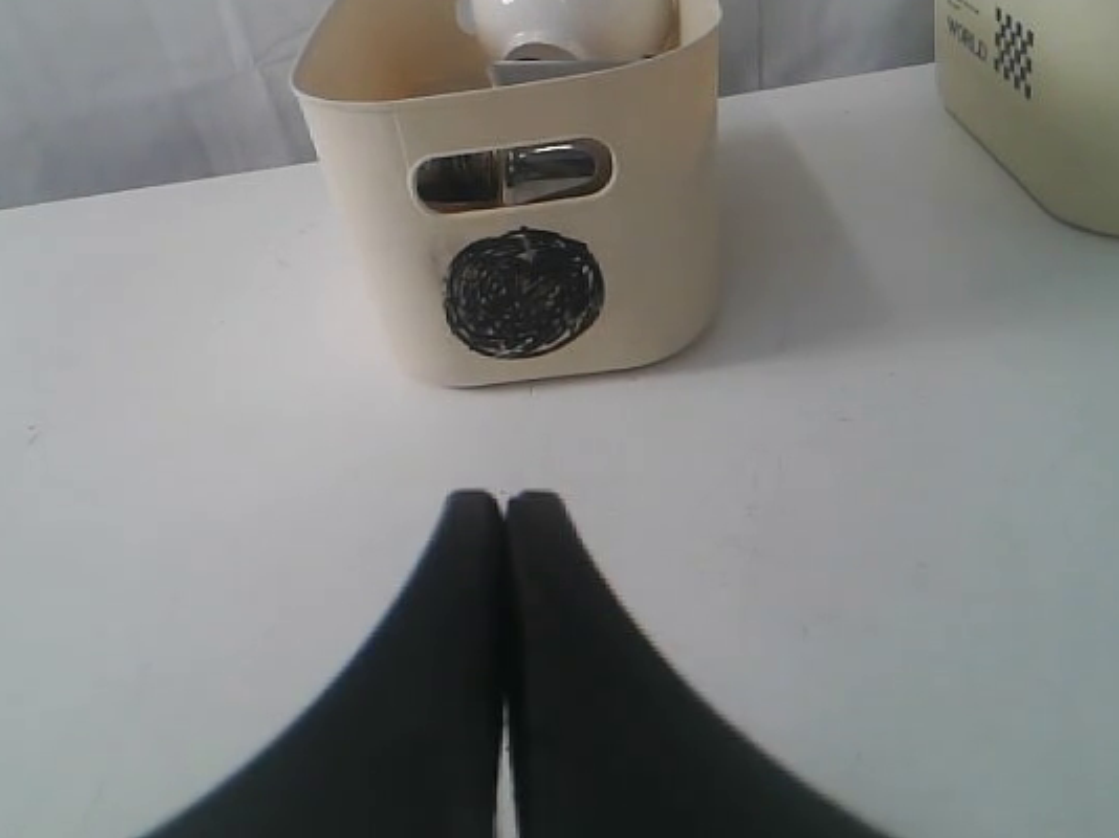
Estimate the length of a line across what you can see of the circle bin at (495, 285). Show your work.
Real span ≈ 15.5 cm
Opposite edges: (329, 190), (714, 130)
Apparent span = √((714 - 329)² + (190 - 130)²) = 390 px
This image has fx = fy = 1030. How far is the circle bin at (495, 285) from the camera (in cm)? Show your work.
Depth = focal length · real span / apparent span = 1030 · 15.5 / 390 = 40.9 cm
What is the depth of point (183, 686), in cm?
34.2
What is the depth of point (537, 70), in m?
0.452
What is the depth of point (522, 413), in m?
0.442
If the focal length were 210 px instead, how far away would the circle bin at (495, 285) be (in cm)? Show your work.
Depth = focal length · real span / apparent span = 210 · 15.5 / 390 = 8.3 cm
